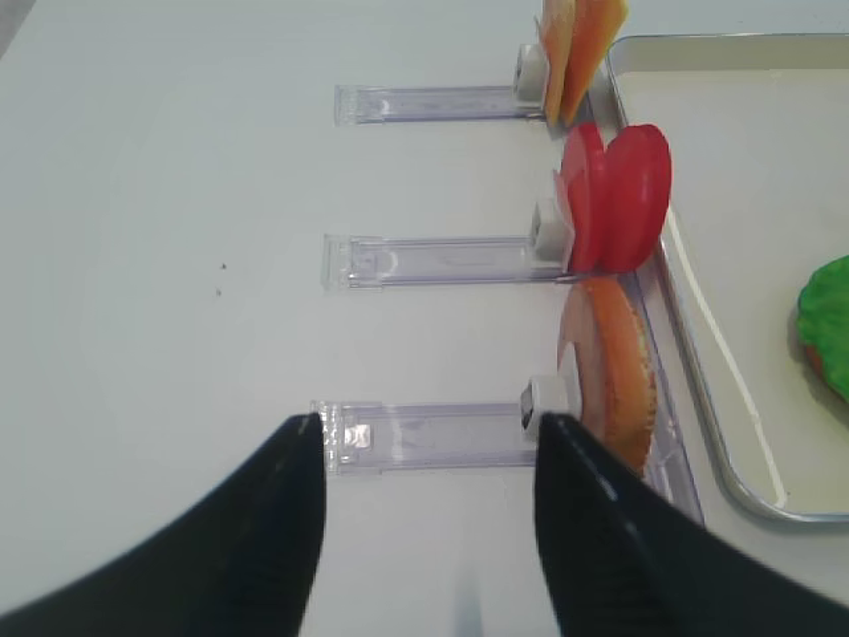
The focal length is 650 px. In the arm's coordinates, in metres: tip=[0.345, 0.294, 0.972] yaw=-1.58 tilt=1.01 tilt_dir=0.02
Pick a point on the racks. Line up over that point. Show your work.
Racks: at (425, 435)
Going straight down, the gripper lands at: (447, 628)
Offset right in the image ≈ -0.009 m
Offset up in the image ≈ 0.087 m
Image right, in the arm's axes = (cos(yaw), sin(yaw)) = (cos(-1.58), sin(-1.58)) = (-0.009, -1.000)
Image up, in the arm's axes = (-sin(yaw), cos(yaw)) = (1.000, -0.009)
Move = offset right * image right + offset up * image up = -0.009 * (-0.009, -1.000) + 0.087 * (1.000, -0.009) = (0.087, 0.008) m
New position = tip + move = (0.345, 0.294) + (0.087, 0.008) = (0.432, 0.302) m
Distance to move = sqrt(0.087^2 + 0.008^2) = 0.087 m
Already lined up (within 0.02 m)? 0.087 >= 0.02, so no
